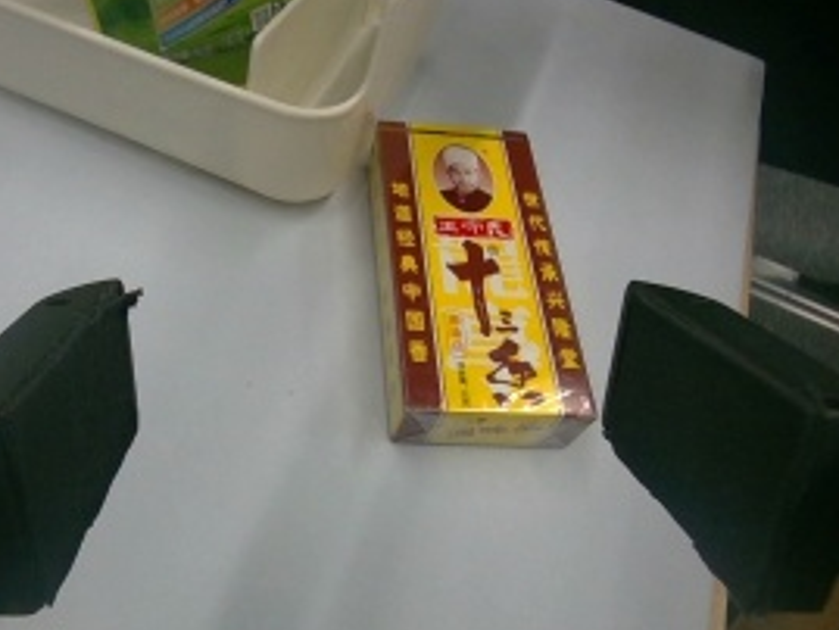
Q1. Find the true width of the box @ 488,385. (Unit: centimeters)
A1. 6

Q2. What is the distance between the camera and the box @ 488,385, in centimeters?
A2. 20

